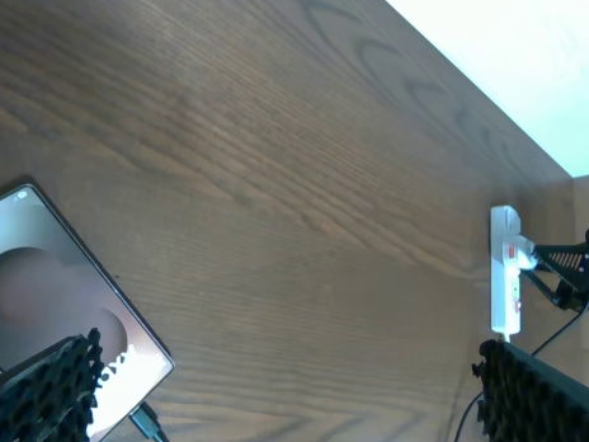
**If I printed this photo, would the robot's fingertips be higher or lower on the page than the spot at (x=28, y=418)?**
In the photo, the robot's fingertips appear higher than the spot at (x=28, y=418).

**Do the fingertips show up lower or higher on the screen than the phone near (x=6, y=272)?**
In the picture, the fingertips appear lower than the phone near (x=6, y=272).

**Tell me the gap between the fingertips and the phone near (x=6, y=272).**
I estimate 23.1 cm.

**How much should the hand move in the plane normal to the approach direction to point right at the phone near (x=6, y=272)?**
Go 17.5 cm left and 6.6 cm down.

